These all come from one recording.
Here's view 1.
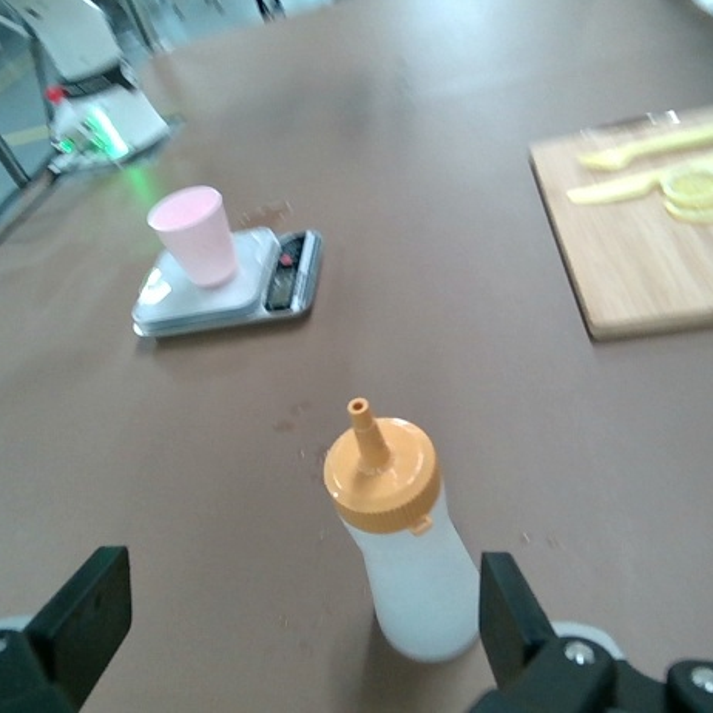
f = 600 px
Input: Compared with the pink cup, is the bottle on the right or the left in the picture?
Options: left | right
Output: right
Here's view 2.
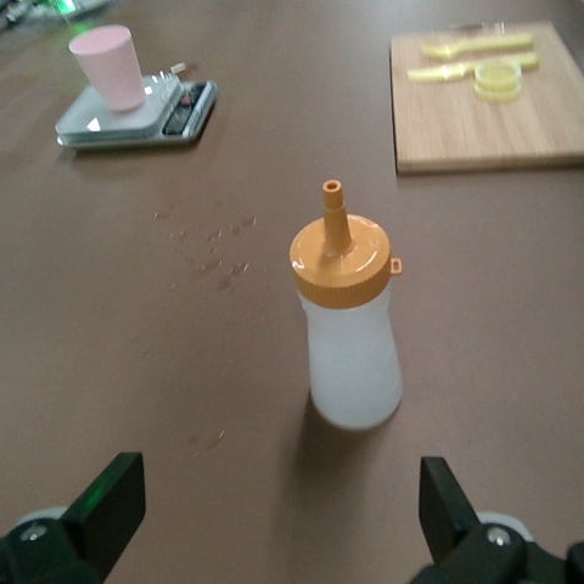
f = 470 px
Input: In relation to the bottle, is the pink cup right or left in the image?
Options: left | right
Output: left
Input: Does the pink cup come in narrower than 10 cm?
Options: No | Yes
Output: Yes
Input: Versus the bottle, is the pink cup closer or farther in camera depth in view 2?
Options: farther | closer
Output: farther
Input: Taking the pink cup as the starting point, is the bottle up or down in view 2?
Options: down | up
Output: down
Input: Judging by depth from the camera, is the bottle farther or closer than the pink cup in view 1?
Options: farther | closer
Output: closer
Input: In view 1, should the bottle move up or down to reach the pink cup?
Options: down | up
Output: up
